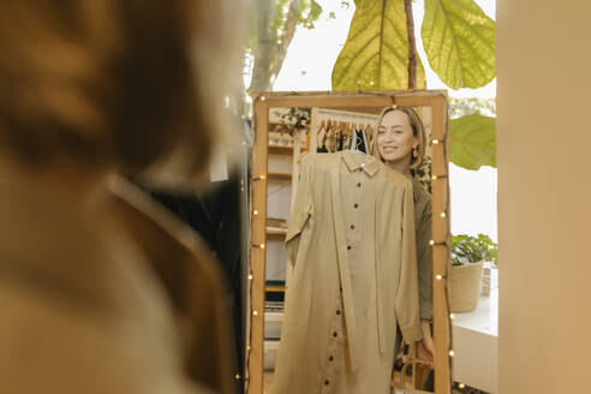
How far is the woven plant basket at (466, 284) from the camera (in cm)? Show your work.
Edges: (466, 263), (463, 313)
Actual span: about 17.2 cm
Apparent span = sqrt((466 - 463)^2 + (313 - 263)^2) = 50 px
Focal length: about 400 px
Distance from the camera = focal length * actual span / apparent span = 400 * 17.2 / 50 = 137.6 cm
